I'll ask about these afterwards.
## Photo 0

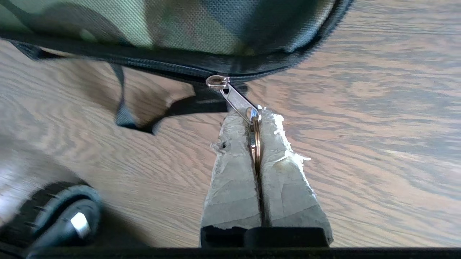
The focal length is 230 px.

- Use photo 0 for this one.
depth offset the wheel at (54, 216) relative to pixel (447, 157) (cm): 12.2
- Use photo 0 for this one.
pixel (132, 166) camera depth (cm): 41.8
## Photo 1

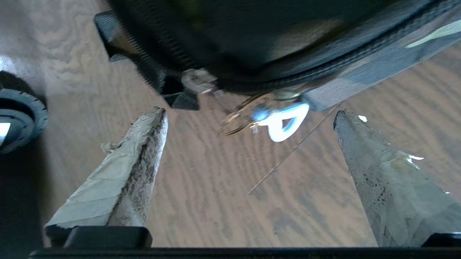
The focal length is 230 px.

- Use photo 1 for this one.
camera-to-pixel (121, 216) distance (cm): 7.0
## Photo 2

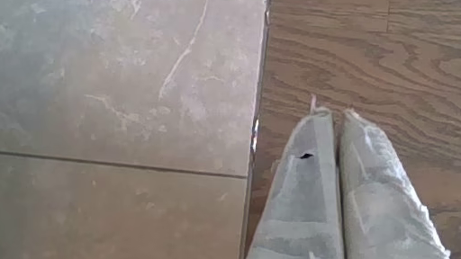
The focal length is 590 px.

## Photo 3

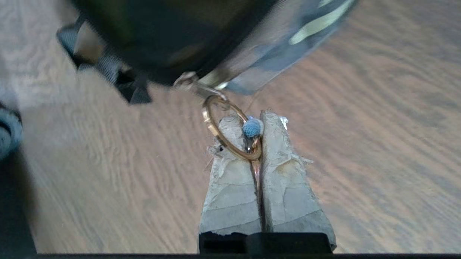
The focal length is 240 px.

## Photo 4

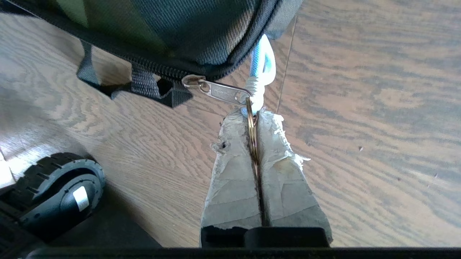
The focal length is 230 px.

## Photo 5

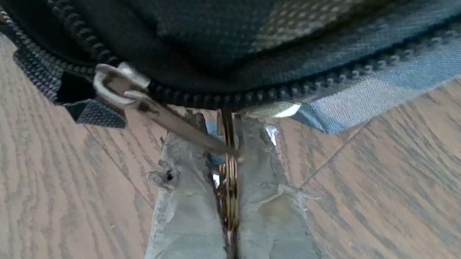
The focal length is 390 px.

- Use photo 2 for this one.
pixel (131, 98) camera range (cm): 62.9
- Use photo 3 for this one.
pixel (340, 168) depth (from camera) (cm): 24.9
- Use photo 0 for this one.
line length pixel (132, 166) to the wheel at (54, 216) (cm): 15.0
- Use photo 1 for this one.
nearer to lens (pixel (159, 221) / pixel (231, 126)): pixel (231, 126)
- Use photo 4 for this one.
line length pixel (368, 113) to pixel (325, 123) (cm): 4.4
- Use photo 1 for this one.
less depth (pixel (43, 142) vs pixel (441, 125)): pixel (441, 125)
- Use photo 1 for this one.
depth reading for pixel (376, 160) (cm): 8.5
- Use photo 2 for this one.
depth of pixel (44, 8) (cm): 65.2
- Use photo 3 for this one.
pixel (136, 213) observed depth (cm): 35.9
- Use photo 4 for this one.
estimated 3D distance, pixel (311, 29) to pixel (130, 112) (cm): 29.5
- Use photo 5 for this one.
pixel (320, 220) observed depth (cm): 21.4
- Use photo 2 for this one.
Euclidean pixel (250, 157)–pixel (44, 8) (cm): 27.6
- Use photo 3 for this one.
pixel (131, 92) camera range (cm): 32.1
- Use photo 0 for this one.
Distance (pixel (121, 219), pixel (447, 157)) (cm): 57.2
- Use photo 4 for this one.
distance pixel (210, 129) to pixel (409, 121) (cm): 23.0
